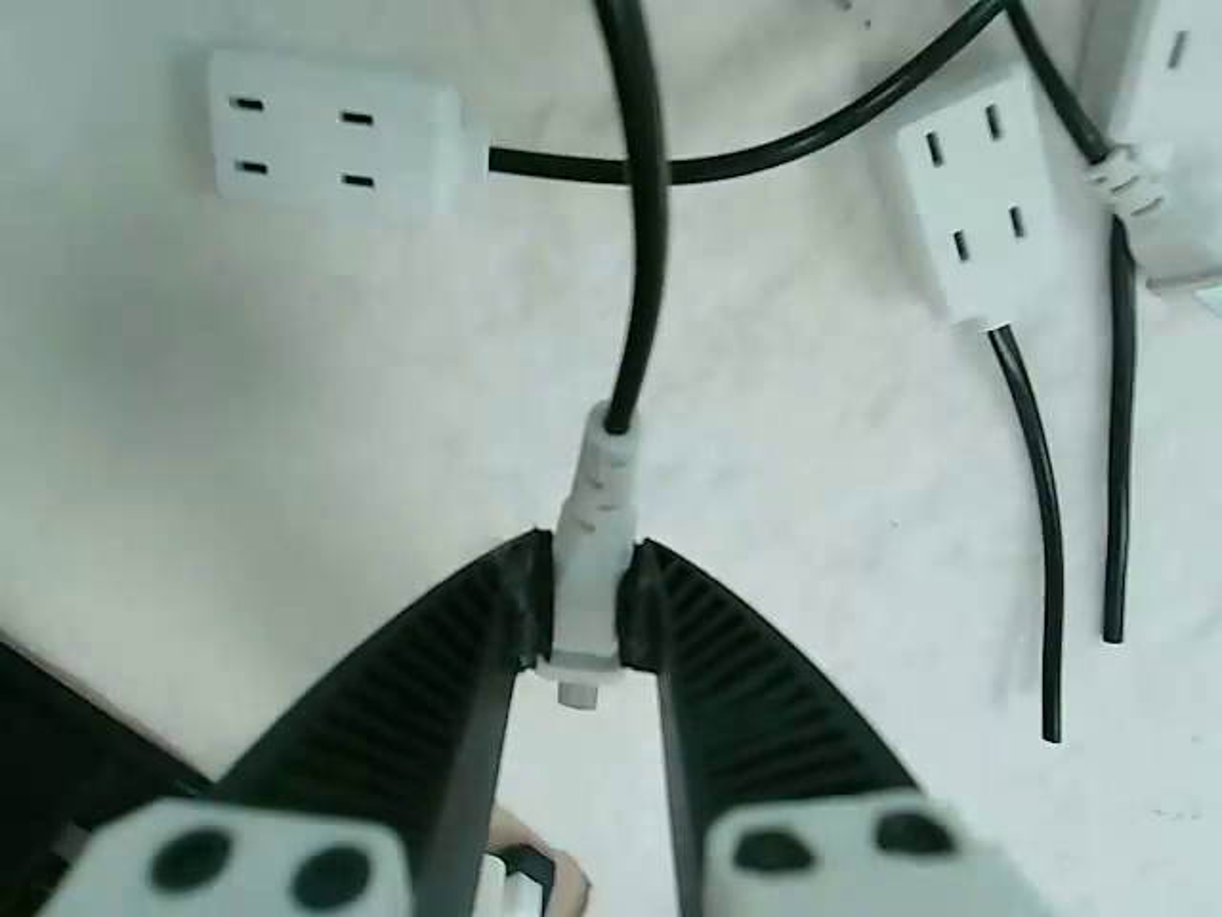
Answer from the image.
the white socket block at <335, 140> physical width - 3 centimetres
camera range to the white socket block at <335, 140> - 19 centimetres
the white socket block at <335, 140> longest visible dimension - 6 centimetres
